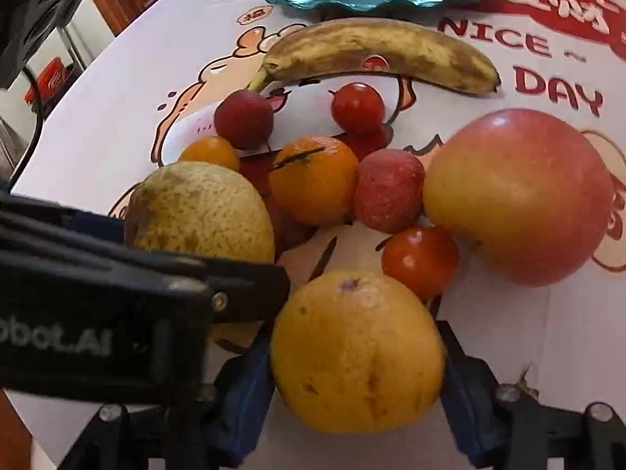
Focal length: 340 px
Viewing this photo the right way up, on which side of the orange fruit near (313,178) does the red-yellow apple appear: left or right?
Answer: right
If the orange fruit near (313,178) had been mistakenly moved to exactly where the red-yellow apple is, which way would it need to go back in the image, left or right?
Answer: left
